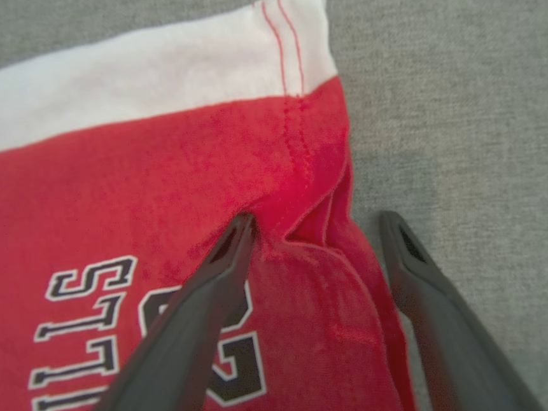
the spot at [395, 148] camera range = 4 inches.
the spot at [527, 177]–the spot at [151, 137] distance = 5 inches.
viewer distance to the spot at [125, 102] = 4 inches.
Euclidean the spot at [100, 174]–the spot at [395, 148] = 4 inches.
